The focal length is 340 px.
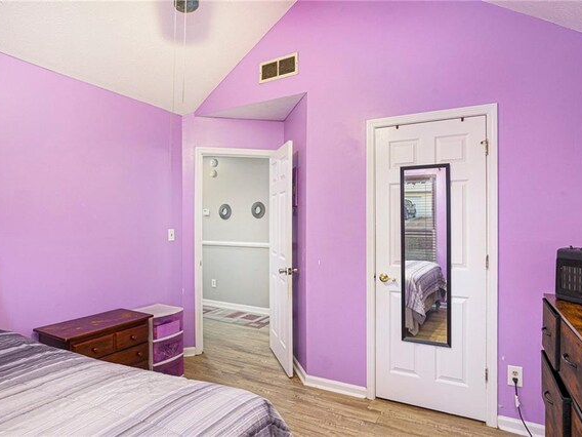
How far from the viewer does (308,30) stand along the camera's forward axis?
294 centimetres

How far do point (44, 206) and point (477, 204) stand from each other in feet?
10.1

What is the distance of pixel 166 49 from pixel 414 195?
2.37 metres

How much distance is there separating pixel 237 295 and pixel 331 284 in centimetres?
282

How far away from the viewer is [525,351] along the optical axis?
2.18 m

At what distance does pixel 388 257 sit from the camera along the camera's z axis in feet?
8.59

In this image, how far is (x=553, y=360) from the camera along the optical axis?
57.3 inches

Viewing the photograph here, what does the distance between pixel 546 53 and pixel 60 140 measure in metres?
3.44

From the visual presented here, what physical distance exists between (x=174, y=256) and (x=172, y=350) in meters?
0.96

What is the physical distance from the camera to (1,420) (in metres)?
1.16

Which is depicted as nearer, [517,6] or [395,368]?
[517,6]

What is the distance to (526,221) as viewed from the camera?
7.16 feet

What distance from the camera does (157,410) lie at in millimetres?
1198

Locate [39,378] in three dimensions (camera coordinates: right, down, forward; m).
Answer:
(-1.07, 0.68, 1.48)

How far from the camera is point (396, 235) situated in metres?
2.60

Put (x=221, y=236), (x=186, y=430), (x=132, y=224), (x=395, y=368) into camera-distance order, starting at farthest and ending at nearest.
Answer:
(x=221, y=236) → (x=132, y=224) → (x=395, y=368) → (x=186, y=430)

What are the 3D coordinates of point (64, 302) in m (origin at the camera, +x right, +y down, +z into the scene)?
(-1.71, 0.63, 2.63)

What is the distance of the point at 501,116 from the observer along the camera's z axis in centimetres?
225

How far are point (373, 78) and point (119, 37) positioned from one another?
6.43ft

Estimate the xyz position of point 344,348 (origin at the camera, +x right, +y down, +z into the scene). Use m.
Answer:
(0.44, 1.06, 2.76)

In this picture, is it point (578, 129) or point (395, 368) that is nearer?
point (578, 129)

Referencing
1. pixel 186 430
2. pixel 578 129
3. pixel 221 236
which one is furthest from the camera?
pixel 221 236

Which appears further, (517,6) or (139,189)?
(139,189)
